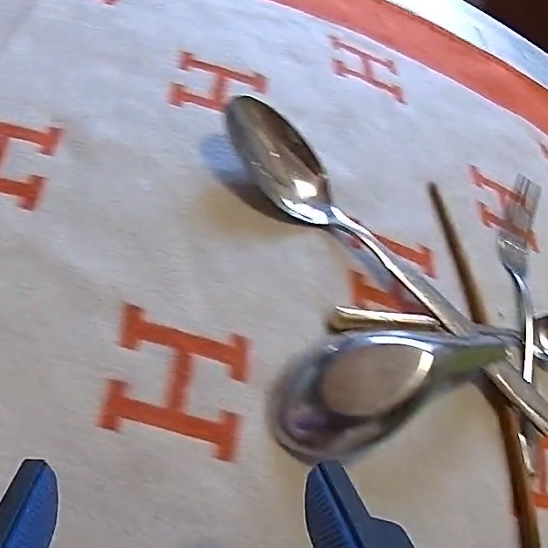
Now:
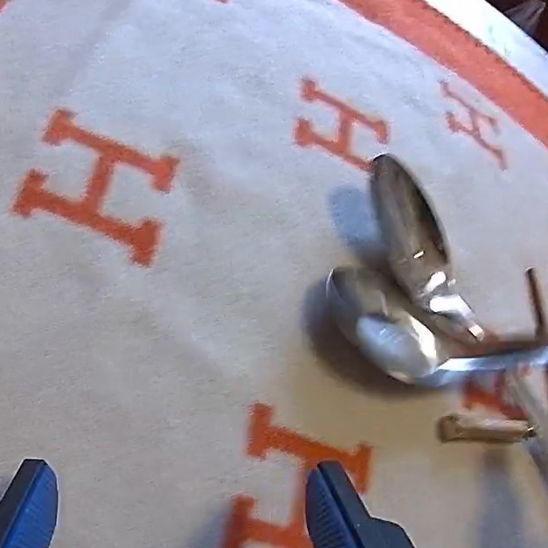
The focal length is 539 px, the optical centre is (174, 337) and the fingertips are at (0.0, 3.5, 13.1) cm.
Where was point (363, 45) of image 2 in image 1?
[245, 16]
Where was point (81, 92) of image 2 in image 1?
out of view
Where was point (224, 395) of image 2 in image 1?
[96, 299]
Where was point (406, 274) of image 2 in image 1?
[275, 192]
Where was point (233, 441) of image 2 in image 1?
[106, 335]
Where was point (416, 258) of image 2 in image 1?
[284, 177]
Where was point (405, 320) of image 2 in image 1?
[281, 231]
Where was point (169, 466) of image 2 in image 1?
[49, 356]
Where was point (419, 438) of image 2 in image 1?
[303, 330]
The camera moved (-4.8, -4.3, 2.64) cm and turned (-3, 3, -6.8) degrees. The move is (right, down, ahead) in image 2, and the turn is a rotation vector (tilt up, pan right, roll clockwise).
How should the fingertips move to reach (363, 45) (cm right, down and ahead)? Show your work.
Match in image 1: (245, 16)
Lens distortion: too large to triangulate
Depth by eye ≈ 23.8 cm
Right of the camera ≈ 9.8 cm
Down from the camera ≈ -15.2 cm
From the fingertips = (right, down, depth) − fingertips = (9.8, -15.2, 23.8) − (0.0, 3.5, 13.1) = (9.8, -18.7, 10.7) cm
Between the fingers? no
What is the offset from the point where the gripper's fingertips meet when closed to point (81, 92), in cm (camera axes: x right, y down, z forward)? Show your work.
Match in image 1: out of view, so can't triangulate
Depth by eye ≈ 17.4 cm
Right of the camera ≈ -3.3 cm
Down from the camera ≈ -8.6 cm
From the fingertips = (right, down, depth) − fingertips = (-3.3, -8.6, 17.4) − (0.0, 3.5, 13.1) = (-3.3, -12.1, 4.3) cm
Between the fingers? no
